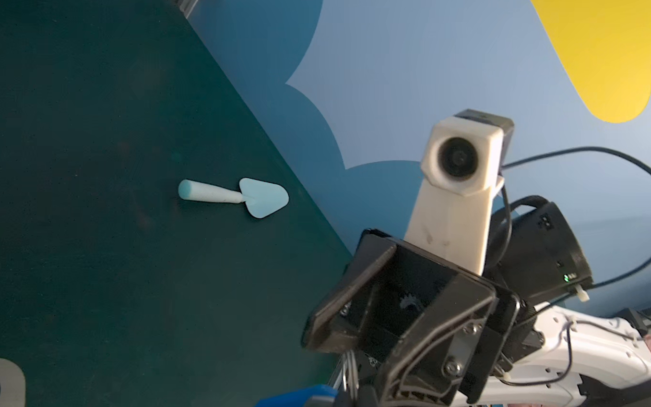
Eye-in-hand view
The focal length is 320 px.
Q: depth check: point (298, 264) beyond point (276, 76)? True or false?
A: false
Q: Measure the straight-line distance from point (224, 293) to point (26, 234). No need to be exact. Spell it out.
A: two hundred five millimetres
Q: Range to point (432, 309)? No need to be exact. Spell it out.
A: one hundred fifty-one millimetres
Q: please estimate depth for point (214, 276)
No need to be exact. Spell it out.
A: four hundred forty-six millimetres
